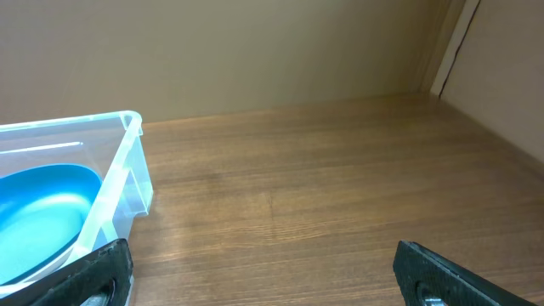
Question: Do you need to move left to be aligned with the container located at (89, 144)? Write 1 for yes and 0 for no.
Answer: 1

Question: How deep is the container relative to the fingertips, in the gripper's pointing direction in inches? Leave out the unit.
Answer: 12.2

